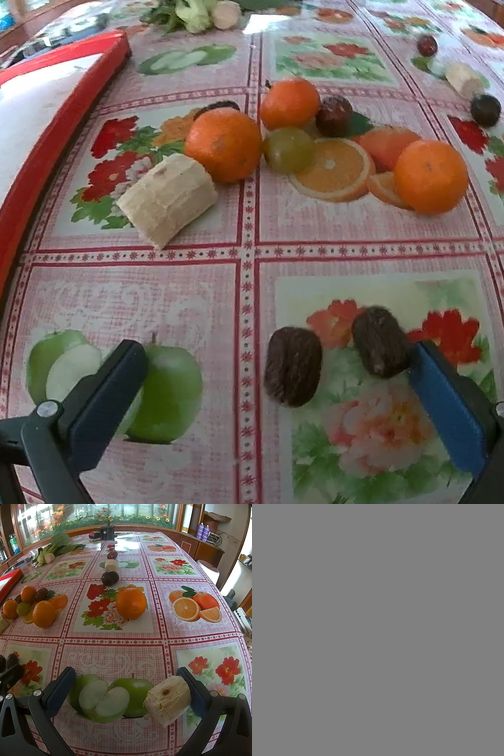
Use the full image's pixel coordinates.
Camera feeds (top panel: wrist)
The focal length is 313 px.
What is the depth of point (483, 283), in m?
0.125
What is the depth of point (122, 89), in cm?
20.2
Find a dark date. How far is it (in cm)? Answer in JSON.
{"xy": [334, 116], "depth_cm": 15.7}
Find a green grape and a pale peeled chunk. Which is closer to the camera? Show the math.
Green grape: at (289, 149), depth ≈ 14.2 cm
Pale peeled chunk: at (167, 199), depth ≈ 11.7 cm
Depths: 11.7 < 14.2
Answer: pale peeled chunk
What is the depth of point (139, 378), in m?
0.099
